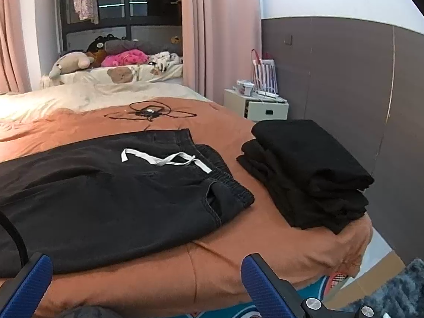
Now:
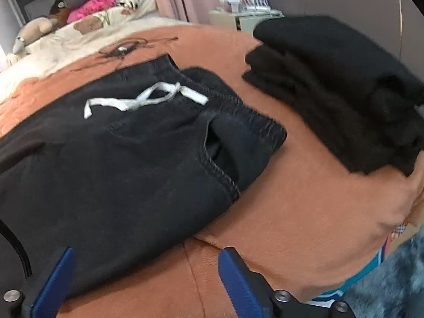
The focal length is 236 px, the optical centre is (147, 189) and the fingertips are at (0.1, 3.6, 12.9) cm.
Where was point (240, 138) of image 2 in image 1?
[225, 196]
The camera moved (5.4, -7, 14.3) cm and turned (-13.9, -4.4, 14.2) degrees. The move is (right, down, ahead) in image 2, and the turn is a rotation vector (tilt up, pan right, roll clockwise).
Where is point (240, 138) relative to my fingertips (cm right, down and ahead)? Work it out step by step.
Match in image 1: (225, 196)
Lens distortion: too large to triangulate
Depth by eye ≈ 24.1 cm
Right of the camera ≈ 10.2 cm
Down from the camera ≈ -5.6 cm
From the fingertips = (right, down, depth) − fingertips = (10.2, -5.6, 24.1) − (0.1, 3.6, 12.9) = (10.1, -9.2, 11.2) cm
Between the fingers? no
